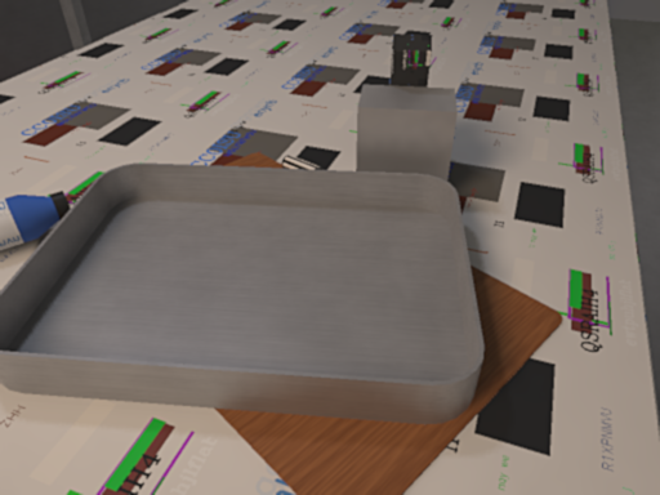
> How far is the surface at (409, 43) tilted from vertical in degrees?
74 deg
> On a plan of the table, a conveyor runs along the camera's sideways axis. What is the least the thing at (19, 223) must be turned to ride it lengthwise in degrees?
34 deg
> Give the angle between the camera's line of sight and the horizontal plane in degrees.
38 deg
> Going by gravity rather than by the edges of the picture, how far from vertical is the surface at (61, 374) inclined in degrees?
0 deg
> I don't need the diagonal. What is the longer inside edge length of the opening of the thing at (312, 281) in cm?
36.7 cm
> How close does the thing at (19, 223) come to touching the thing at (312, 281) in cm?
1.7 cm
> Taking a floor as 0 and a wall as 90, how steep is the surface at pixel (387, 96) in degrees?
0 deg
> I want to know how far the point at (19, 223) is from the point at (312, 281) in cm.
29.1 cm
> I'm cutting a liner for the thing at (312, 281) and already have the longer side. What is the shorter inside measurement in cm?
26.6 cm
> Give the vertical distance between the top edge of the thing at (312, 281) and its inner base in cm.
4.0 cm
